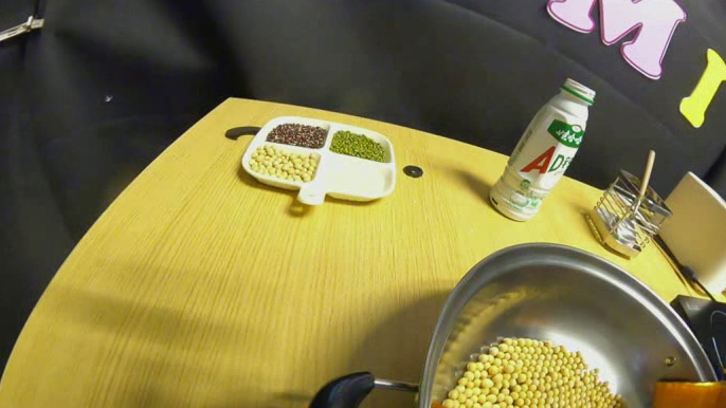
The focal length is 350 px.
The spot at pixel 137,395 appears at a camera distance of 13 centimeters.
Between the spot at pixel 269,280 and the spot at pixel 560,60, the one lying at greater depth is the spot at pixel 560,60.
Along the camera's viewing axis, the spot at pixel 620,258 is 38 centimeters out.
